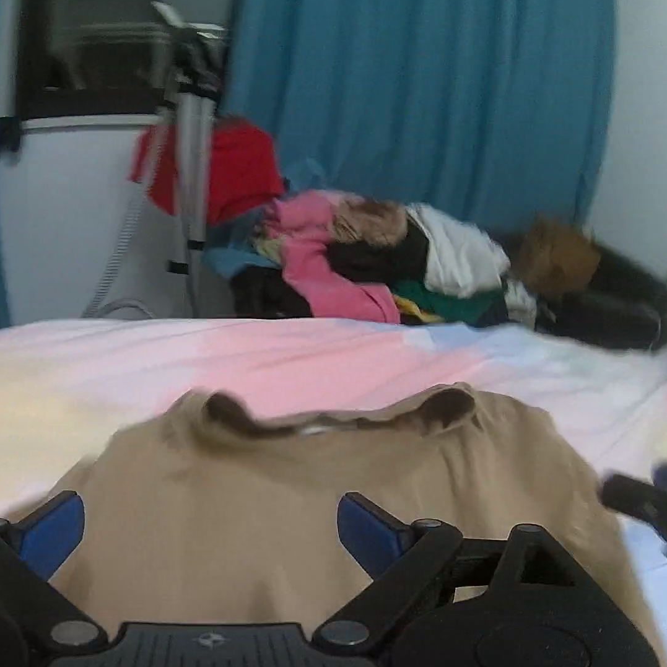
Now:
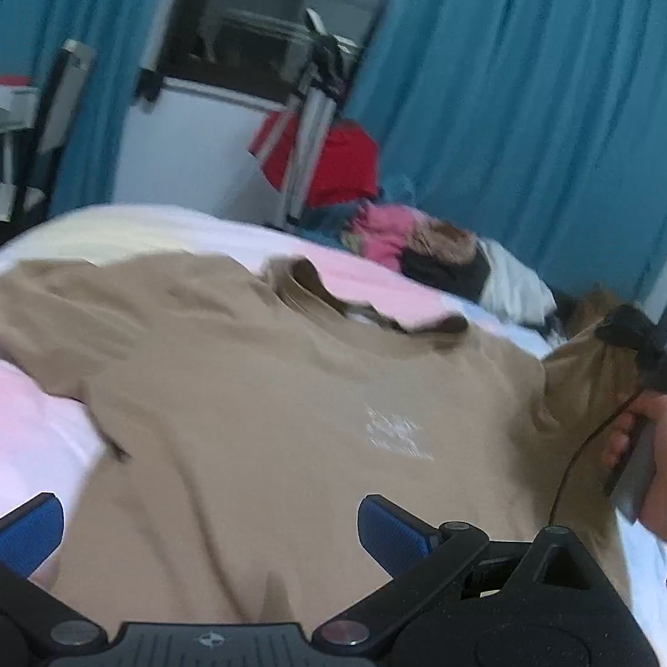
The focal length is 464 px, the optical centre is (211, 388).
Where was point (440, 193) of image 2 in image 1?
[350, 164]
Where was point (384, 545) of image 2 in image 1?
on the gripper
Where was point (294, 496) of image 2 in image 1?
out of view
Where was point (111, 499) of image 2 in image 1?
out of view
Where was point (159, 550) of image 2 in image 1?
out of view
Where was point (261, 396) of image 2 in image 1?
out of view
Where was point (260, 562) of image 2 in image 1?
out of view
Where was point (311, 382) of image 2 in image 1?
out of view
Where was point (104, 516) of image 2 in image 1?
out of view
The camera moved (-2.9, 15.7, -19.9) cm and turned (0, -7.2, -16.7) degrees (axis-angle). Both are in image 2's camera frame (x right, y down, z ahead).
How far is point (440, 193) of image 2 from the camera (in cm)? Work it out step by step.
In image 1: (350, 164)
Lens distortion: too large to triangulate
Depth by eye ≈ 144.5 cm
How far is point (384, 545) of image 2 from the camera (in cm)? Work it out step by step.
In image 1: it moves with the camera, so can't triangulate
Depth by eye ≈ 11.6 cm
